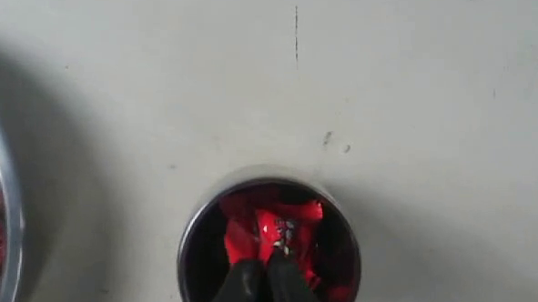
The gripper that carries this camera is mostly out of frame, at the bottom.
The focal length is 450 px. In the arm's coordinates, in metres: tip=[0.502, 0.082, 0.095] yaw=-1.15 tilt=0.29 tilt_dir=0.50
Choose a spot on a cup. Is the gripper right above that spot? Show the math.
Cup: at (186, 245)
Spot straight below the gripper: (268, 218)
Gap right in the picture ≈ -0.030 m
Gap up in the picture ≈ 0.002 m
Picture right, in the arm's axes = (cos(yaw), sin(yaw)) = (cos(-1.15), sin(-1.15)) = (0.408, -0.913)
Picture up, in the arm's axes = (-sin(yaw), cos(yaw)) = (0.913, 0.408)
Move = gap right * picture right + gap up * picture up = -0.030 * (0.408, -0.913) + 0.002 * (0.913, 0.408) = (-0.010, 0.028) m
Target = tip + move = (0.502, 0.082) + (-0.010, 0.028) = (0.492, 0.110) m
Distance to move = sqrt((-0.010)^2 + 0.028^2) = 0.030 m
Lined up (within 0.02 m)? 0.030 >= 0.02, so no
